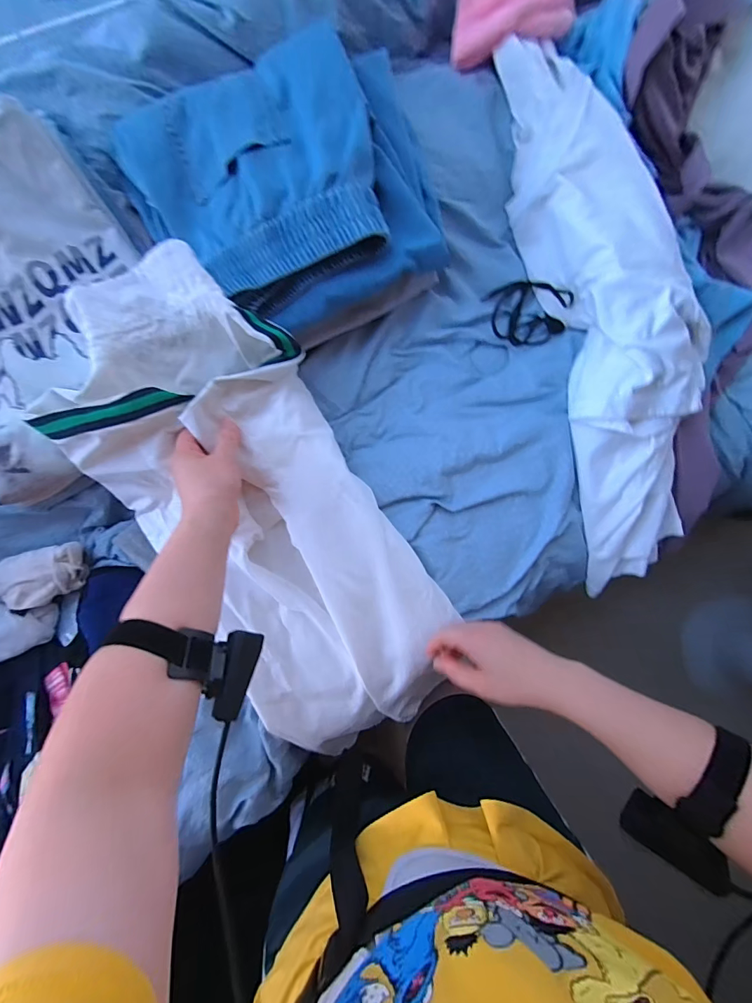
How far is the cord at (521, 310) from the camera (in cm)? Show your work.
Opposite edges: (486, 299), (573, 299)
Real size ~ 11.2 cm
Apparent size = 573 - 486 = 87 px
Focal length ~ 400 px
Distance from the camera = focal length * real size / apparent size = 400 * 11.2 / 87 = 51.5 cm
